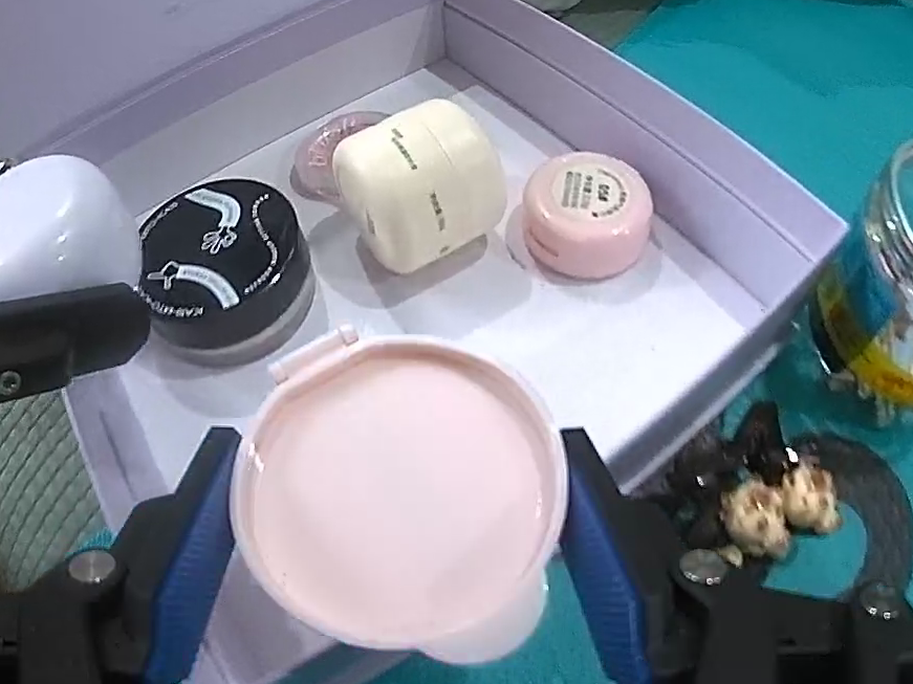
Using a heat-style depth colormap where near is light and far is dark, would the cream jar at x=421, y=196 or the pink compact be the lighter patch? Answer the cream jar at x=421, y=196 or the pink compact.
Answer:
the pink compact
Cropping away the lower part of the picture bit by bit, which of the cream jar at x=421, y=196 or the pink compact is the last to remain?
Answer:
the cream jar
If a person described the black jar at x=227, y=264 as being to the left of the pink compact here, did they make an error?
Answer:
no
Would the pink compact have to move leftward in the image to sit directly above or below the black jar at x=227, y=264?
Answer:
yes
